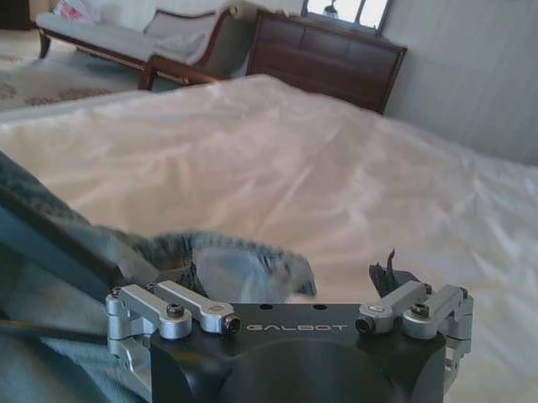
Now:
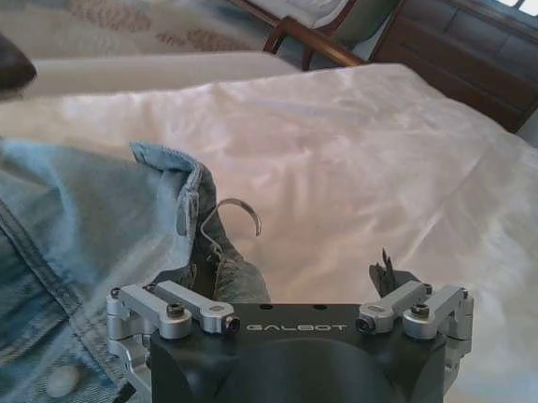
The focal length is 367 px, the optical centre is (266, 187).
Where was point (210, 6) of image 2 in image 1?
[78, 65]
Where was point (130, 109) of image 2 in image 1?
[0, 134]
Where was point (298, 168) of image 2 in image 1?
[178, 156]
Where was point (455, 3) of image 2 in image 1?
[301, 24]
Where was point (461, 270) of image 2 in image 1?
[332, 202]
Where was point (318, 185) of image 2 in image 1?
[199, 164]
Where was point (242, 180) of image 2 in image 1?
[127, 172]
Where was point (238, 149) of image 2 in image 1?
[119, 151]
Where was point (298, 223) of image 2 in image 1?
[185, 194]
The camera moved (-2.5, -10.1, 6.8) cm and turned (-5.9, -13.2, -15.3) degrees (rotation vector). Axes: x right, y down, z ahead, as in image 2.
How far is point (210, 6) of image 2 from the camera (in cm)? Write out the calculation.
Same point in image 1: (78, 65)
Lens distortion: small
With the camera's turn undone = (78, 65) rotated by (5.9, 13.2, 15.3) degrees = (210, -1)
Parallax in y = -1 - 6 = -7 px, too small to triangulate
Estimated depth ≈ 343.1 cm
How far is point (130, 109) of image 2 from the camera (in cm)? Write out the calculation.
Same point in image 1: (0, 134)
Lens distortion: small
With the camera's turn undone = (0, 134) rotated by (5.9, 13.2, 15.3) degrees = (131, 52)
Parallax in y = 52 - 109 = -57 px
Pixels from centre = 52 - 187 = -135 px
Depth = (focal length · move down - pixels from centre · move ahead) / parallax = (367 · (-10.1) - (-135) · 6.8) / (-57) = (-3706.7 - (-918)) / (-57) = -2788.7 / (-57) = 48.9 cm
